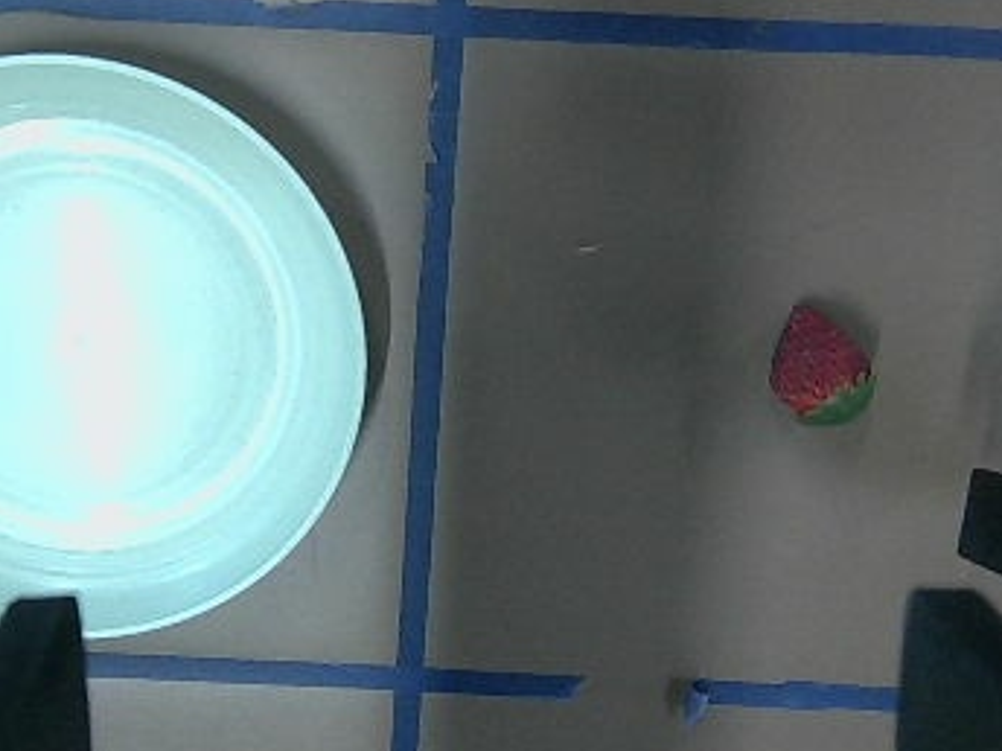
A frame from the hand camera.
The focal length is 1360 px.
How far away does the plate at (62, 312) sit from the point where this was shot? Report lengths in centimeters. Around 45.8 centimeters
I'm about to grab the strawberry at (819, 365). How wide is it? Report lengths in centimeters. Around 3.6 centimeters
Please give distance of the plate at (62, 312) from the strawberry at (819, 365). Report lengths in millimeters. Around 251 millimeters
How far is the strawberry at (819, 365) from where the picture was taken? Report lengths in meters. Around 0.443 meters
